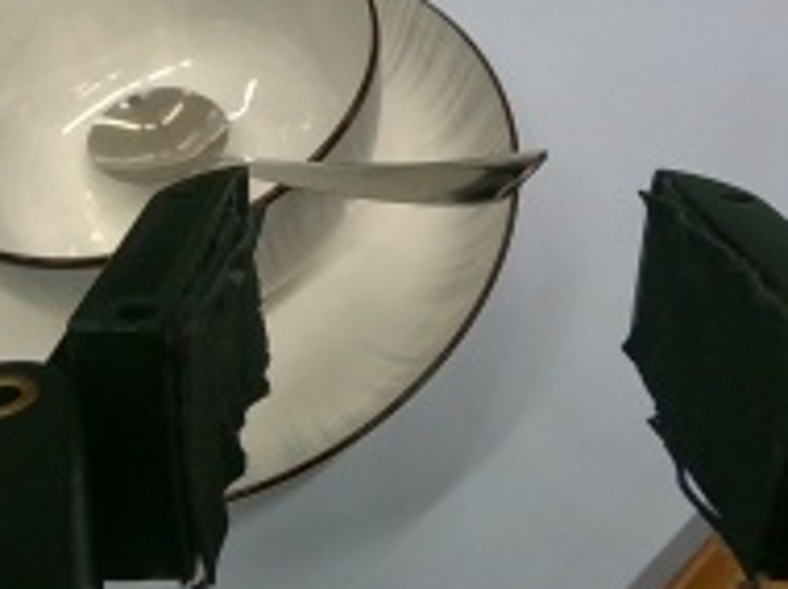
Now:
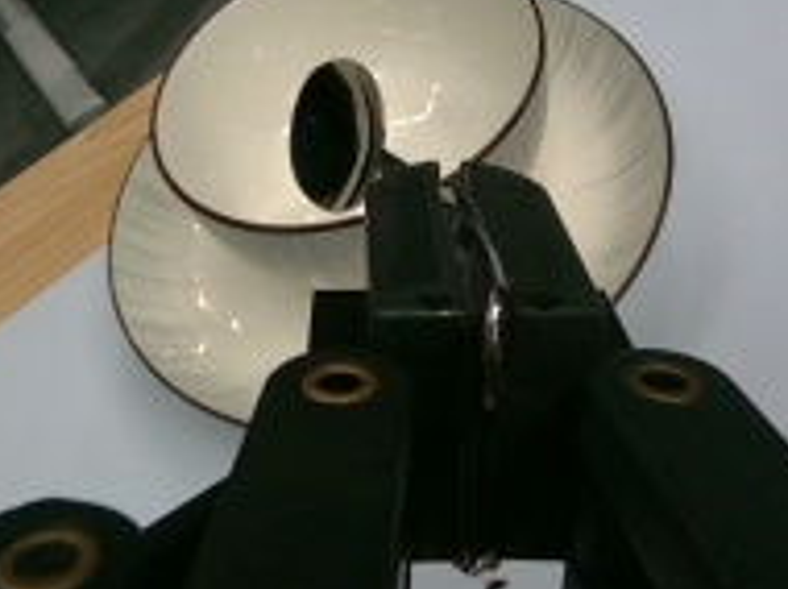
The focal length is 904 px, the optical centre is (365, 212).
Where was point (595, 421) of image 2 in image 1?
on the gripper
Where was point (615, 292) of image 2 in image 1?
[453, 337]
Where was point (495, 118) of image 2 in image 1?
[324, 120]
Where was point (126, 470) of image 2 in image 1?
out of view
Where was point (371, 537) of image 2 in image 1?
on the gripper
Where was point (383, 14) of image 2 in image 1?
out of view
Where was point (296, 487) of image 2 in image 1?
on the gripper
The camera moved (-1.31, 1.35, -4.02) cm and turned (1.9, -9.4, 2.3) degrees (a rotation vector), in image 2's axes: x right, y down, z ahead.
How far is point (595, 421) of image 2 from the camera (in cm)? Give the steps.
Same point in image 1: it moves with the camera, so can't triangulate
Estimated depth ~ 7.4 cm
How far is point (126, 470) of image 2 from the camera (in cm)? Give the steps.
Same point in image 1: out of view, so can't triangulate
Estimated depth ~ 27.9 cm
